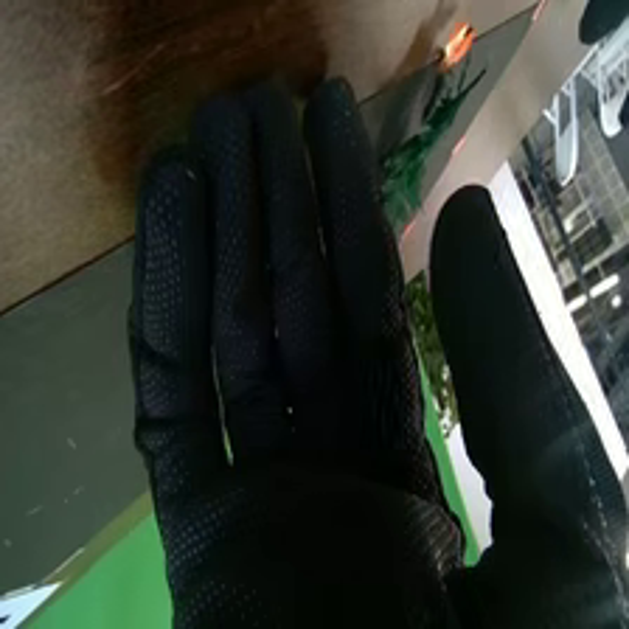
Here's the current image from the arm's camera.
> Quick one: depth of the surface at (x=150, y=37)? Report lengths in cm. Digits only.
7.4
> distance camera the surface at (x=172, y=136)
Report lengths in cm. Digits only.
9.5
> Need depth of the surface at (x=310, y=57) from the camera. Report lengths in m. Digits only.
0.109
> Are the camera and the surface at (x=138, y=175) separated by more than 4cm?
yes
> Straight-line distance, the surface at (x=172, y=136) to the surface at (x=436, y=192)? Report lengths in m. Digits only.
0.297
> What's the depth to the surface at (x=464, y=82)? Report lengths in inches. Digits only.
8.0
